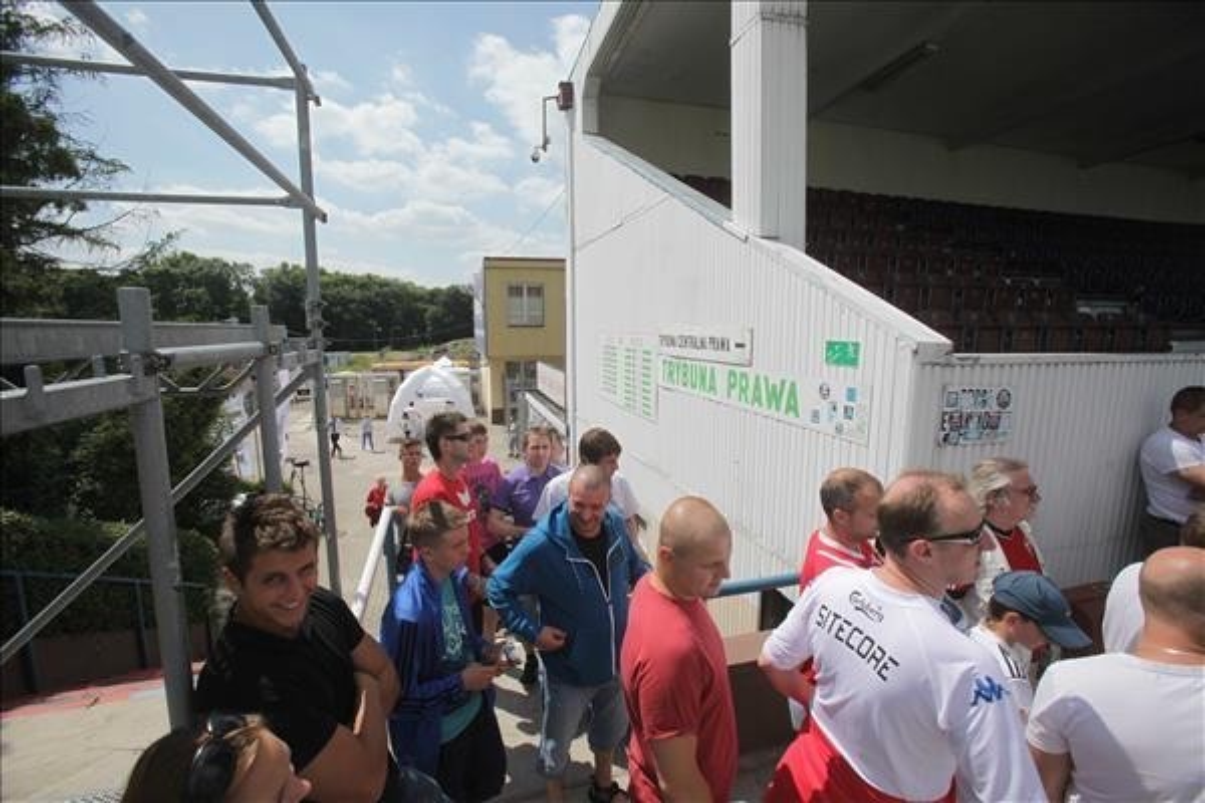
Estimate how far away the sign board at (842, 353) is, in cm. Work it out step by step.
Edges: (823, 353), (860, 353)
Actual size ≈ 29.2 cm
Size in pixels = 860 - 823 = 37 px
Focal length ≈ 610 px
Distance from the camera = focal length · actual size / size in pixels = 610 · 29.2 / 37 = 481.4 cm
